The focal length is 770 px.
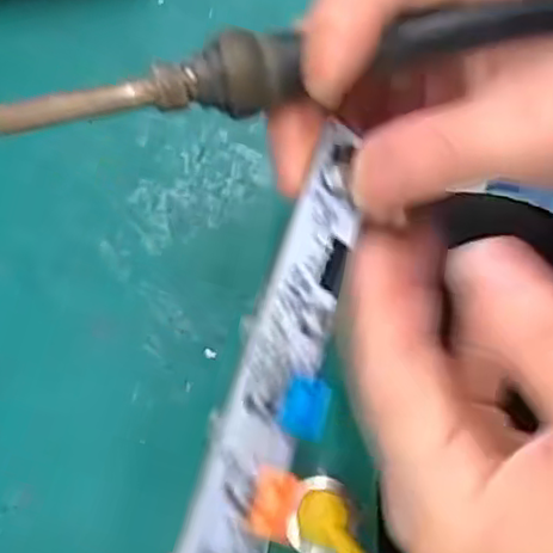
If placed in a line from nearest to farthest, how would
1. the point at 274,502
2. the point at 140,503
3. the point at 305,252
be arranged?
the point at 274,502
the point at 305,252
the point at 140,503

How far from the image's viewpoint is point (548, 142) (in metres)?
0.204

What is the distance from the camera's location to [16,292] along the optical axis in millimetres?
278

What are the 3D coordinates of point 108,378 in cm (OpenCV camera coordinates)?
(-5.9, 3.5, 27.9)

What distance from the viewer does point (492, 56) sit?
20.7cm

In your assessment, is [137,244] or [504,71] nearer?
[504,71]

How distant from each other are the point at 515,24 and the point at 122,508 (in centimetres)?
19.5

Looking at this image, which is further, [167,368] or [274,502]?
[167,368]

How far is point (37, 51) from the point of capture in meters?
0.307

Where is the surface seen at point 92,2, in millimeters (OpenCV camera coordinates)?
(-76, -112, 304)

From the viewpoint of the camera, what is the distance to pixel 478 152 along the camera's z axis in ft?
0.672

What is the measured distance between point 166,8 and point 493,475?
0.216 m

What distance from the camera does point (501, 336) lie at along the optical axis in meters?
0.200

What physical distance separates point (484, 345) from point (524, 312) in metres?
0.013

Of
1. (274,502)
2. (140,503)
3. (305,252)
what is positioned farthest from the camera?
(140,503)

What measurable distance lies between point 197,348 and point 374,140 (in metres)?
0.113

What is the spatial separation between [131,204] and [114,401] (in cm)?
7.1

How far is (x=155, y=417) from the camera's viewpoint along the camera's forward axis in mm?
277

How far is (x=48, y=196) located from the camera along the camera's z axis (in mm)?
286

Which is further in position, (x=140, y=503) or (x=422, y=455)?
(x=140, y=503)

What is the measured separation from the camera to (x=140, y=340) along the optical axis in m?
0.281

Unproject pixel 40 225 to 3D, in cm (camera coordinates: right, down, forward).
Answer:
(-8.7, -1.9, 28.4)
